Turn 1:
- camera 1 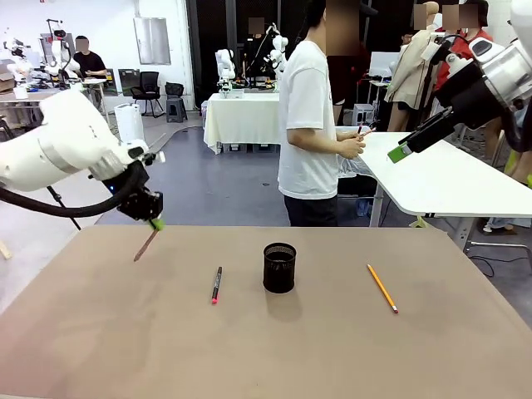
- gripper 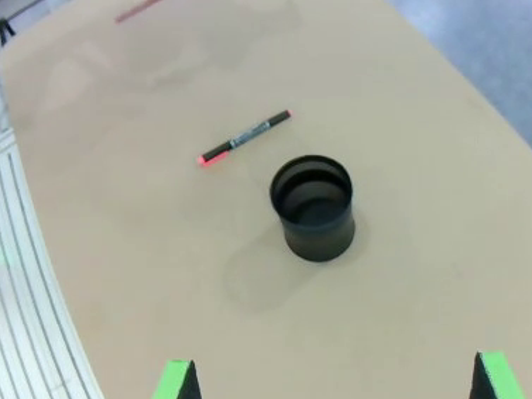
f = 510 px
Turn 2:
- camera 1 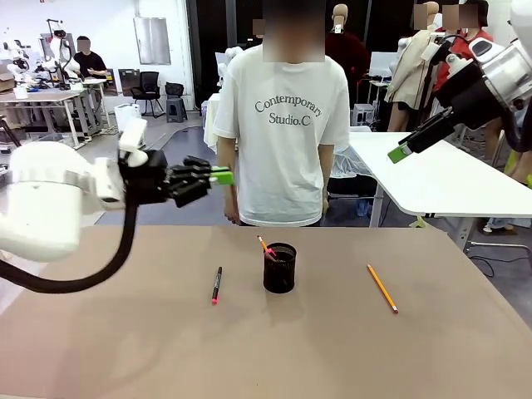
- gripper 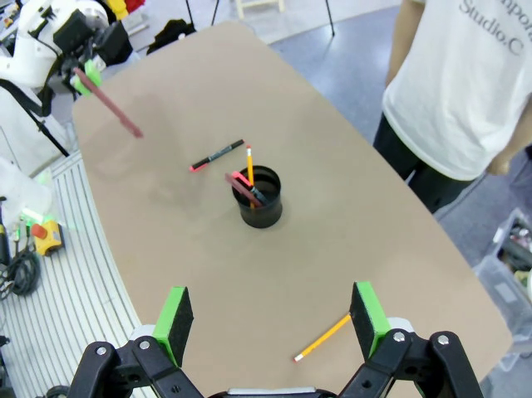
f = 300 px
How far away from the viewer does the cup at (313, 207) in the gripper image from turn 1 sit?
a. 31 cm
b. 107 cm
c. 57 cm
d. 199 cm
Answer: c
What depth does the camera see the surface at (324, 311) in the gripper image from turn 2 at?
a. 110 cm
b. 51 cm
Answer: b
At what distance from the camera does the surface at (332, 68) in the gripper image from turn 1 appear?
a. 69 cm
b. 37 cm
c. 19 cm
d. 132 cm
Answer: a
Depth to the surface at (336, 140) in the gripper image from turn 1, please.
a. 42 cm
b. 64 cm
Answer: b
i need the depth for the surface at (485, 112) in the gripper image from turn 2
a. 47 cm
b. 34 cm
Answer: a
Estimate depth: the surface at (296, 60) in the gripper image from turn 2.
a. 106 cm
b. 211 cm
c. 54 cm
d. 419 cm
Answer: b
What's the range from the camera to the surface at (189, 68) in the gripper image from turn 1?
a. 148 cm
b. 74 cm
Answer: b
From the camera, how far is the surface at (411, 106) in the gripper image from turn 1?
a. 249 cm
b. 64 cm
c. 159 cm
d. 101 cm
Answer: b
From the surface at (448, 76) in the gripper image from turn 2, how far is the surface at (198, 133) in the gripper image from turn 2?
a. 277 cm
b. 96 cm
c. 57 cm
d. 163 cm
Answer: c
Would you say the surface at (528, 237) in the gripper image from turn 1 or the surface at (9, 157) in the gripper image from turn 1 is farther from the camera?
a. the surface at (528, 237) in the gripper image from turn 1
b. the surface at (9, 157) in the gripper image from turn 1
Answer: b
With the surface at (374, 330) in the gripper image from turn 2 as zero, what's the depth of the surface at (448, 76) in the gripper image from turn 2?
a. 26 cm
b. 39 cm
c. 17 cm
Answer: b
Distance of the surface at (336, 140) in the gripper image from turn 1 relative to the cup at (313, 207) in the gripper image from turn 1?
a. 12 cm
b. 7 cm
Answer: a
